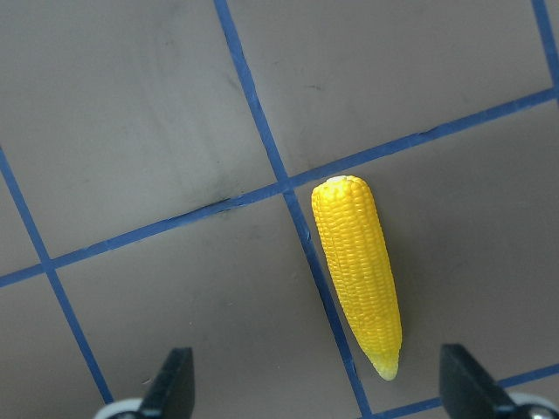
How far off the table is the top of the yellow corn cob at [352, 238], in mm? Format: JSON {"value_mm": 46}
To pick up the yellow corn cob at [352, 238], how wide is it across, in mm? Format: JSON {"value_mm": 47}
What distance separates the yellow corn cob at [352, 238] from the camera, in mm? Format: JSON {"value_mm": 315}
